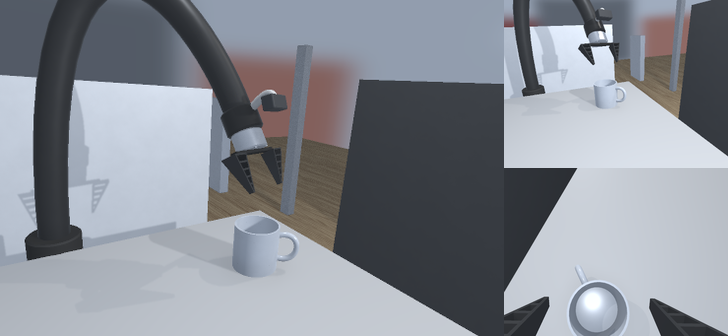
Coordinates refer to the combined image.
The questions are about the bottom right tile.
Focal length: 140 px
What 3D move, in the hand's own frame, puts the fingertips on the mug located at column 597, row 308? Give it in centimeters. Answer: left by 0.5, down by 8.6, forward by 11.6
